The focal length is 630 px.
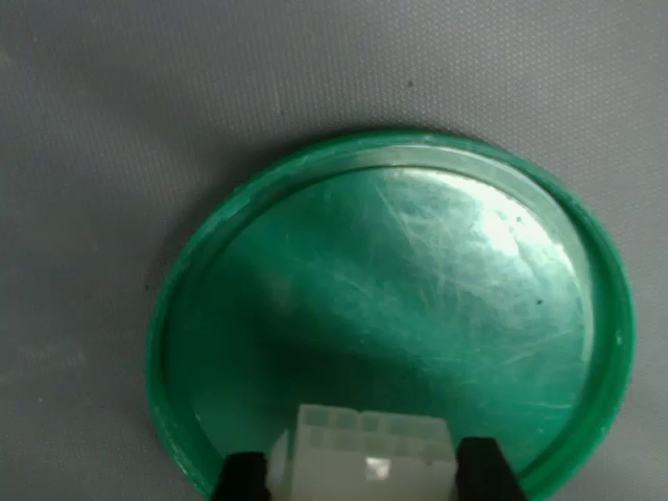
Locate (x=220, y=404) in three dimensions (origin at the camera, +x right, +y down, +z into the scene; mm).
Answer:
(-26, 36, 147)

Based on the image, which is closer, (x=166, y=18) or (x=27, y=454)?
(x=166, y=18)

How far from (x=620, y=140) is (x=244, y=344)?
92 mm

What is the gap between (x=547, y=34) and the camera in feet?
0.412

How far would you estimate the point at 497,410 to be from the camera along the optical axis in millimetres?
150

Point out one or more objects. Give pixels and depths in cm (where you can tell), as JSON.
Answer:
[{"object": "green lid", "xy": [385, 313], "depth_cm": 14.0}, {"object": "white terminal", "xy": [359, 452]}]

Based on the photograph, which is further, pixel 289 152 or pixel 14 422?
pixel 14 422

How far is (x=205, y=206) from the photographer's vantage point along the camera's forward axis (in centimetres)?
13.4

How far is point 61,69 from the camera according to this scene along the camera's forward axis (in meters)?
0.123

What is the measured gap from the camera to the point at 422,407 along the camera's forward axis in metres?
0.149

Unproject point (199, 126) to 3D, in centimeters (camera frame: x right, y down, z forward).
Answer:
(-2.7, -2.5, 12.9)

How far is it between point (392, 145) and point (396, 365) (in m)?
0.051

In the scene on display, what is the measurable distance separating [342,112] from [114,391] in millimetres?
84

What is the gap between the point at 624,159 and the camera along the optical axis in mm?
136

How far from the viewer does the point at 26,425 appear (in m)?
0.152

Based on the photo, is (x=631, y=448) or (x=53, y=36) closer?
(x=53, y=36)

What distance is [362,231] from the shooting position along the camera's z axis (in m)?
0.133

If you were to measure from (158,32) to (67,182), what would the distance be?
3.6cm
